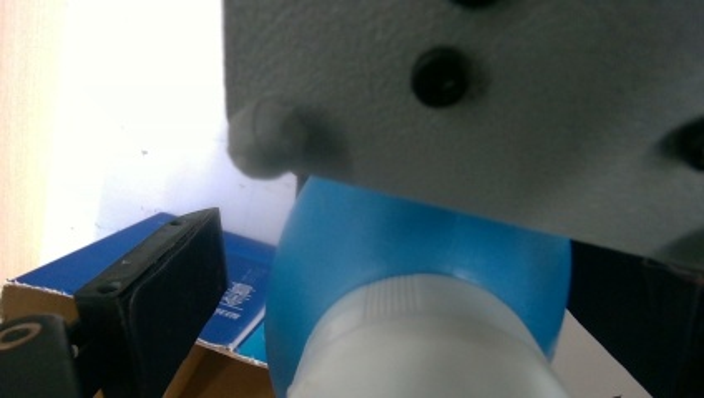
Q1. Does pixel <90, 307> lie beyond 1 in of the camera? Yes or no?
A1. yes

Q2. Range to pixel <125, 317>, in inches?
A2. 2.8 in

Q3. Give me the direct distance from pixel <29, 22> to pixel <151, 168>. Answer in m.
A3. 0.167 m

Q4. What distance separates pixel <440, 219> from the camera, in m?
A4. 0.077 m

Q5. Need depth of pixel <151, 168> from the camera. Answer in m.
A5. 0.360 m

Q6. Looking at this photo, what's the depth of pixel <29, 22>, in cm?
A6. 33.1 cm

